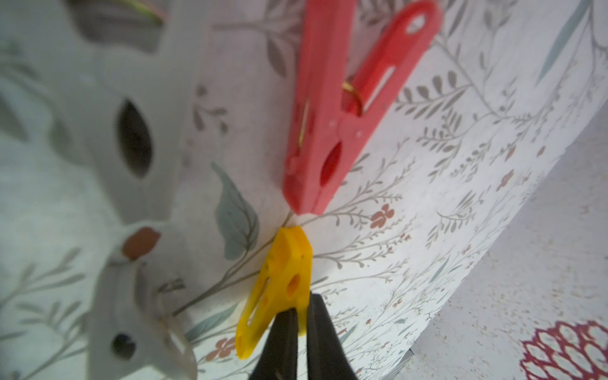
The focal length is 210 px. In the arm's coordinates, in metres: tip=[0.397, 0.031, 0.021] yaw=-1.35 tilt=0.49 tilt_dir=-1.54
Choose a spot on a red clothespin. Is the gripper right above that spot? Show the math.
Red clothespin: pixel (316, 98)
Spot straight below the gripper: (296, 294)
Error right in the picture ≈ -0.002 m
Error up in the picture ≈ 0.083 m
Picture right, in the arm's axes = (cos(yaw), sin(yaw)) = (cos(-1.35), sin(-1.35)) = (0.219, -0.976)
Picture up, in the arm's axes = (-sin(yaw), cos(yaw)) = (0.976, 0.219)
Move = error right * picture right + error up * picture up = -0.002 * (0.219, -0.976) + 0.083 * (0.976, 0.219) = (0.081, 0.020) m
Target = tip + move = (0.397, 0.031) + (0.081, 0.020) = (0.478, 0.051) m
Distance to move = sqrt(0.081^2 + 0.020^2) = 0.083 m
Lined up (within 0.02 m)? 0.083 >= 0.02, so no
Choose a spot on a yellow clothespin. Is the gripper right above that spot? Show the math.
Yellow clothespin: pixel (290, 260)
Spot straight below the gripper: (296, 294)
Error right in the picture ≈ -0.008 m
Error up in the picture ≈ 0.039 m
Picture right, in the arm's axes = (cos(yaw), sin(yaw)) = (cos(-1.35), sin(-1.35)) = (0.219, -0.976)
Picture up, in the arm's axes = (-sin(yaw), cos(yaw)) = (0.976, 0.219)
Move = error right * picture right + error up * picture up = -0.008 * (0.219, -0.976) + 0.039 * (0.976, 0.219) = (0.036, 0.016) m
Target = tip + move = (0.397, 0.031) + (0.036, 0.016) = (0.433, 0.047) m
Distance to move = sqrt(0.036^2 + 0.016^2) = 0.039 m
Lined up (within 0.02 m)? 0.039 >= 0.02, so no
